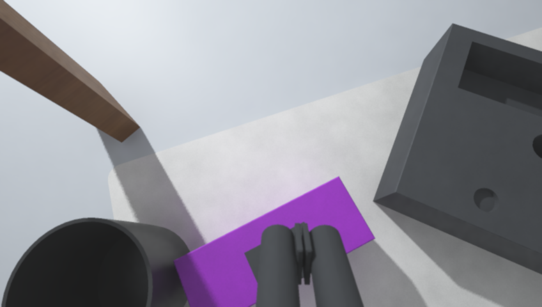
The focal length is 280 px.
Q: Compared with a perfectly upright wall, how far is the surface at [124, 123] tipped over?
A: 0 deg
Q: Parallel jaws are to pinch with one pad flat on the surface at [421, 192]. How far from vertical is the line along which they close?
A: 0 deg
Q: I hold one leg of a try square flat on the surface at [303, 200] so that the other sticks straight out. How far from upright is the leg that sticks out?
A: 0 deg
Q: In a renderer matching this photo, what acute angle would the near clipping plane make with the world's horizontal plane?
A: 17 deg
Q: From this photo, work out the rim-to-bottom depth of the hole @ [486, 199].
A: 0.4 cm
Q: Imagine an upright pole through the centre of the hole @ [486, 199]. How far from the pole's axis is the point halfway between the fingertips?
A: 12.8 cm
